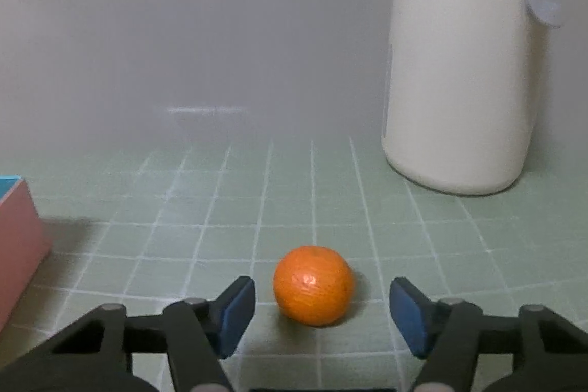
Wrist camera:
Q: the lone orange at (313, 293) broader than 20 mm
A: Yes.
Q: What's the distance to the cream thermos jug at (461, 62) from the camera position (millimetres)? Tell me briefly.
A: Close to 230 mm.
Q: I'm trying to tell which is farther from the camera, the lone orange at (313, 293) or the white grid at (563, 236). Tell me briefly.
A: The farther one is the white grid.
